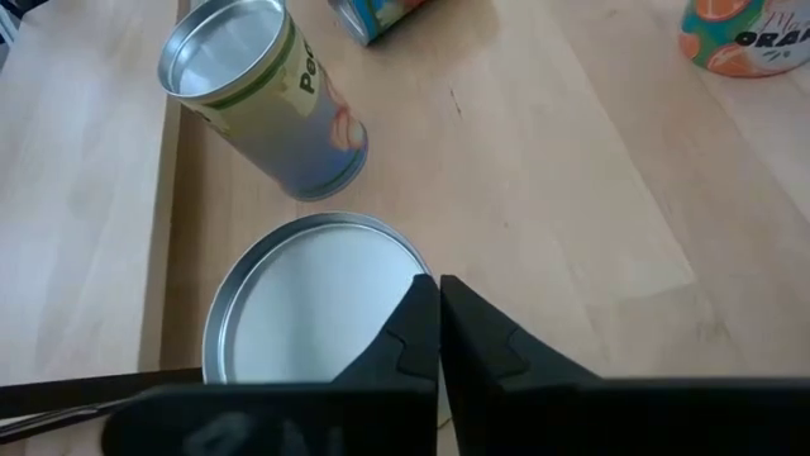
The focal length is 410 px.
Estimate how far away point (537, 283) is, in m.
0.19
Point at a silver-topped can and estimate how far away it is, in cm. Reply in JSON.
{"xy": [241, 70], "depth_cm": 17.5}
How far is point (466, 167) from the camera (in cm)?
23.3
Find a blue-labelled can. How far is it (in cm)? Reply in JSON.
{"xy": [375, 19], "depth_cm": 26.9}
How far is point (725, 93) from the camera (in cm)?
20.3
